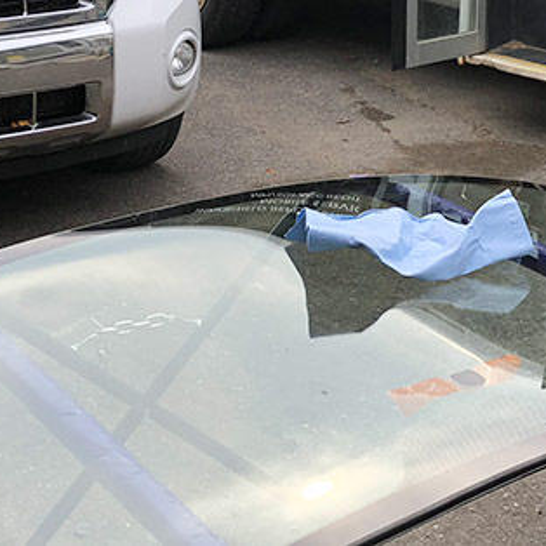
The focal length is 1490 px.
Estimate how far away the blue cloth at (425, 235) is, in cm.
190.0
